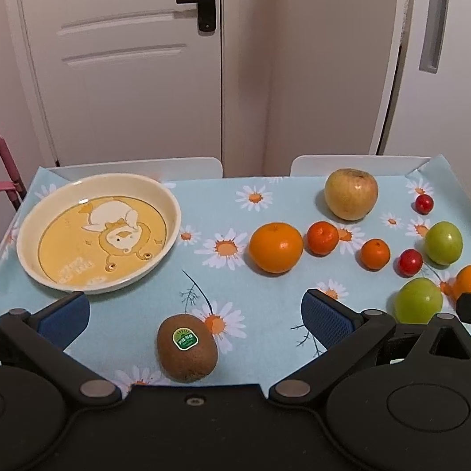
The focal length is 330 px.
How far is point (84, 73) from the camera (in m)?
1.186
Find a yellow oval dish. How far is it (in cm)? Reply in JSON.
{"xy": [97, 234], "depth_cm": 40.4}
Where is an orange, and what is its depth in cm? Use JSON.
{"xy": [274, 244], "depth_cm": 33.6}
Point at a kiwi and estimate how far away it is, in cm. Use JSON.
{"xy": [186, 344], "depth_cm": 25.6}
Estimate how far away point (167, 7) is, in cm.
103.4
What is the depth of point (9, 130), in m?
1.112
